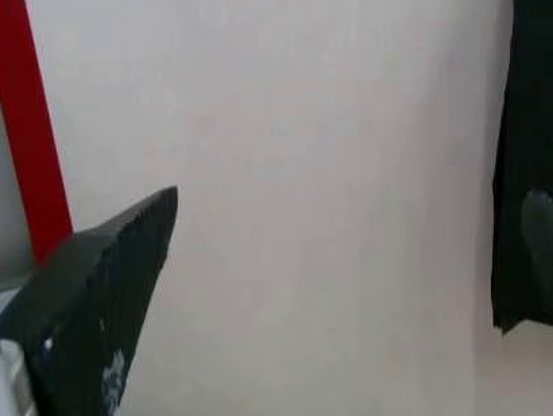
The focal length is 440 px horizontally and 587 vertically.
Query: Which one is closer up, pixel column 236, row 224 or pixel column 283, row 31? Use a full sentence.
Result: Out of pixel column 236, row 224 and pixel column 283, row 31, closest to the camera is pixel column 283, row 31.
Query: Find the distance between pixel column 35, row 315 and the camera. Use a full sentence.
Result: From the lens, pixel column 35, row 315 is about 3.1 in away.
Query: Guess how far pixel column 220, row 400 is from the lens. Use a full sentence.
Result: From where the picture was taken, pixel column 220, row 400 is about 23.2 in away.
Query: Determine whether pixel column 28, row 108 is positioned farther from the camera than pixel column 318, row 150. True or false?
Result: True.
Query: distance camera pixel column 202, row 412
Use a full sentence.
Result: Pixel column 202, row 412 lies at roughly 23.6 in from the camera.
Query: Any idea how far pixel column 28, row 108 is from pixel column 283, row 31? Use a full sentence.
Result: Pixel column 28, row 108 and pixel column 283, row 31 are 16.6 in apart.
